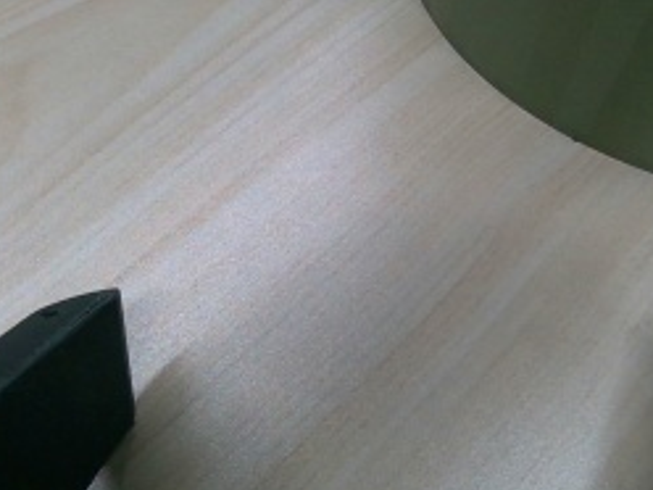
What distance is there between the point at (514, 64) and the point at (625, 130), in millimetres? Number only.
27

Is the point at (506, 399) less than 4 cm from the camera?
Nope.

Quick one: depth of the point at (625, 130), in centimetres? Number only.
11.4

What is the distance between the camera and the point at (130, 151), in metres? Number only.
0.128

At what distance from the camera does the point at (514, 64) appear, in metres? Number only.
0.123

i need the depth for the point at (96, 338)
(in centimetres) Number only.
7.7

